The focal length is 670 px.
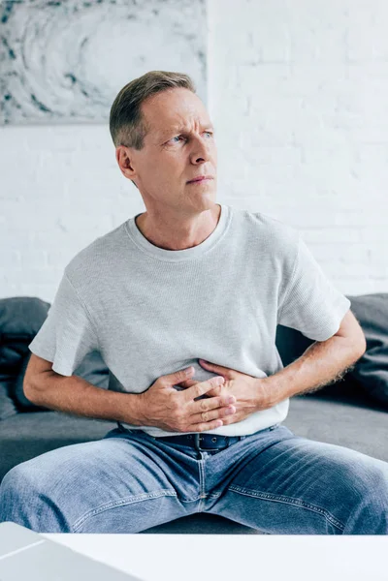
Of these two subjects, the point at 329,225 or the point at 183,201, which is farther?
the point at 329,225

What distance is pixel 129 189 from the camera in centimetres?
261

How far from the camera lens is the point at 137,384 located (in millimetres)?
1462

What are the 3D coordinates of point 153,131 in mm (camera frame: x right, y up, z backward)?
(-89, 351, -1472)

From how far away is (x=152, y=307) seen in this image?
145cm

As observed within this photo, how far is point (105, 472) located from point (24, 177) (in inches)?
64.1

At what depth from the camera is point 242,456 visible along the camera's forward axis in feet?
4.54

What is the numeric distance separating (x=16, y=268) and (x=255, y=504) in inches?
65.1

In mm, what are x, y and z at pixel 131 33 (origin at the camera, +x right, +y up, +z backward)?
(-236, 973, -2527)

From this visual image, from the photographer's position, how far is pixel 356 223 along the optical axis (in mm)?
2553

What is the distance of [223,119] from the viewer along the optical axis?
2555 mm

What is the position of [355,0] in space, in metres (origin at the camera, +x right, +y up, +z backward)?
(0.60, 1.08, -2.48)

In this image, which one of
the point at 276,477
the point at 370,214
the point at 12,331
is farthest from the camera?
the point at 370,214

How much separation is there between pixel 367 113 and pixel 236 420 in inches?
62.0

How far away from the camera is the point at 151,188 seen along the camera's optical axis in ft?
4.92

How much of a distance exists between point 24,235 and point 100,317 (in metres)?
1.28

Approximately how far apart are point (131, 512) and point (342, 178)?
1.67 m

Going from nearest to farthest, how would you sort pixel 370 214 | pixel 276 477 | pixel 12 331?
pixel 276 477 < pixel 12 331 < pixel 370 214

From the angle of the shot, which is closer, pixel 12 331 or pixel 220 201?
pixel 12 331

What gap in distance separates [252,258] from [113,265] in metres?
0.31

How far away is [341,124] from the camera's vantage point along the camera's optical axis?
253cm

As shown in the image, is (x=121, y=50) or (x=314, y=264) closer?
(x=314, y=264)

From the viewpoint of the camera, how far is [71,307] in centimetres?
147
